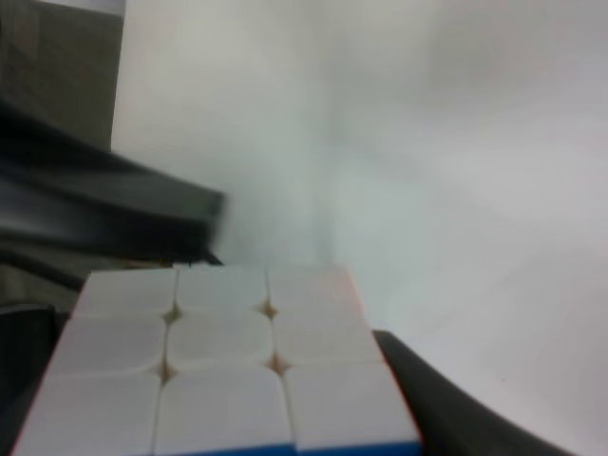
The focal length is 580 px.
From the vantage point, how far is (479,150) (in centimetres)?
35.5

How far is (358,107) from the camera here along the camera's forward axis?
433mm

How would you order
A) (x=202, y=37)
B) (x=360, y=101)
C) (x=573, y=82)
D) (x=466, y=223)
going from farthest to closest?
1. (x=202, y=37)
2. (x=360, y=101)
3. (x=466, y=223)
4. (x=573, y=82)

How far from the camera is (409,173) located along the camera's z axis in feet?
1.310

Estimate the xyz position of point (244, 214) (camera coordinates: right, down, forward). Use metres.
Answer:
(-0.064, -0.026, 0.570)

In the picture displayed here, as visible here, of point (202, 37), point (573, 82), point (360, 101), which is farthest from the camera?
point (202, 37)

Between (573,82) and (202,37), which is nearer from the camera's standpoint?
(573,82)

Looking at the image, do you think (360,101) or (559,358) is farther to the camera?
(360,101)

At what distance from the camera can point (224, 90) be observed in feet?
1.898

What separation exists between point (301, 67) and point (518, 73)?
20.0cm

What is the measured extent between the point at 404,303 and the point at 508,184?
116mm

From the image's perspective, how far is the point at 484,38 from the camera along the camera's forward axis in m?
0.348

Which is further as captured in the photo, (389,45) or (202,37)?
(202,37)

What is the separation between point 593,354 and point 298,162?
0.897 feet

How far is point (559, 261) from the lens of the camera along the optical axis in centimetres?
32.0

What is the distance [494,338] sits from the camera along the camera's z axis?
1.167ft

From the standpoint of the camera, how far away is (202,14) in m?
0.599

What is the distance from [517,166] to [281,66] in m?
0.244

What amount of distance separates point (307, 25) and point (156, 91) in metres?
0.292

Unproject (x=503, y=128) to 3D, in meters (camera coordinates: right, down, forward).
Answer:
(0.113, -0.065, 0.341)

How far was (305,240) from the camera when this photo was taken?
496mm

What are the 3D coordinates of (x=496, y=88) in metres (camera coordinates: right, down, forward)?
(0.109, -0.089, 0.344)

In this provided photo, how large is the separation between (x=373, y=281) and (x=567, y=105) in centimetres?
18.4
